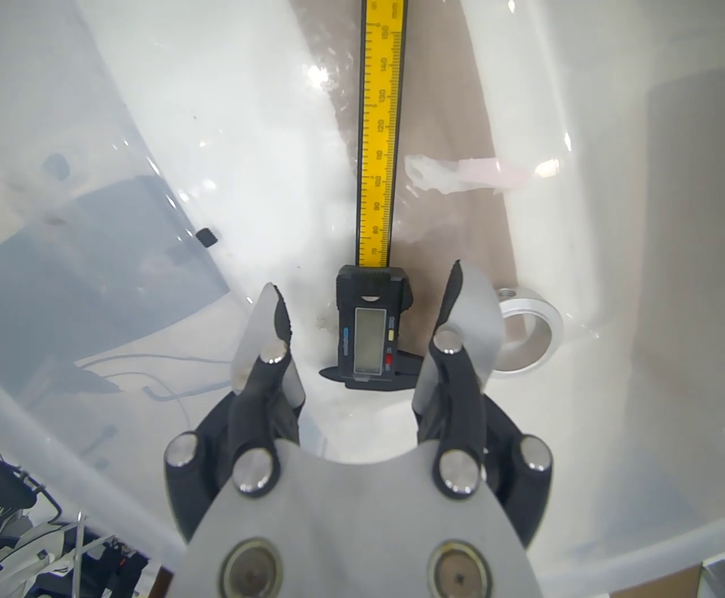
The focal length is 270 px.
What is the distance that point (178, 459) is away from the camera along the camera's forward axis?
6.2 centimetres

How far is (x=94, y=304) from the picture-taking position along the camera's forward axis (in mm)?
152

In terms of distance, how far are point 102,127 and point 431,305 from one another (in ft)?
0.578

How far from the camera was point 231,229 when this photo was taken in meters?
0.130

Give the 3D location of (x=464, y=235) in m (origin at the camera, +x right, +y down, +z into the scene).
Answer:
(0.048, -0.024, 0.128)

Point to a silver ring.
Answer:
[526, 335]

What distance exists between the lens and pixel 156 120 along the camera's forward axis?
110 millimetres

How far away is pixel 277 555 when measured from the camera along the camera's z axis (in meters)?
0.045

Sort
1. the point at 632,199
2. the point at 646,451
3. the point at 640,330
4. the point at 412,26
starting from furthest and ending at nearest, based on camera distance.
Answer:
the point at 646,451, the point at 640,330, the point at 632,199, the point at 412,26

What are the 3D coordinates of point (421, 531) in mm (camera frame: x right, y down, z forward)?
(11, 46, 48)

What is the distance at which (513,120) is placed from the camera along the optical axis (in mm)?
107

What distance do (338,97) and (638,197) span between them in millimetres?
142

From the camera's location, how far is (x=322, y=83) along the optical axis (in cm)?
10.4

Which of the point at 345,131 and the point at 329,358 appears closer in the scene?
the point at 345,131

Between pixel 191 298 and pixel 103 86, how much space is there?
103mm

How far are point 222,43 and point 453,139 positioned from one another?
99 mm

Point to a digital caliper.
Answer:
[370, 335]

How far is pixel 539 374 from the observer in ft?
0.528

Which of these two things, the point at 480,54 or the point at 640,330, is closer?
the point at 480,54
